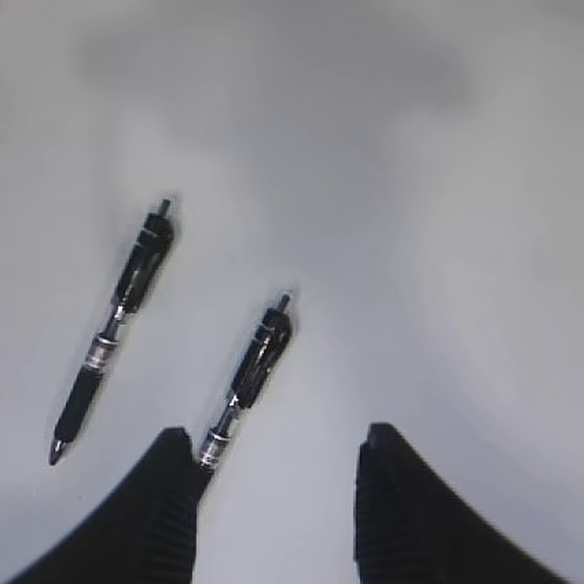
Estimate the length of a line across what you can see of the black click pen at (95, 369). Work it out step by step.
Real size ≈ 14.4 cm
Edges: (52, 463), (170, 207)
Size in pixels = √((170 − 52)² + (463 − 207)²) = 282 px
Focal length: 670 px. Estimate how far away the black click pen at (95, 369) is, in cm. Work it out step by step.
Depth = focal length × real size / size in pixels = 670 × 14.4 / 282 = 34.2 cm
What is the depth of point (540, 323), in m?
0.29
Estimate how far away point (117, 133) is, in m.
0.33
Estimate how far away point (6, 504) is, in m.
0.37
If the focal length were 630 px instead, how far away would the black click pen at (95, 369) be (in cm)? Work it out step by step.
Depth = focal length × real size / size in pixels = 630 × 14.4 / 282 = 32.2 cm
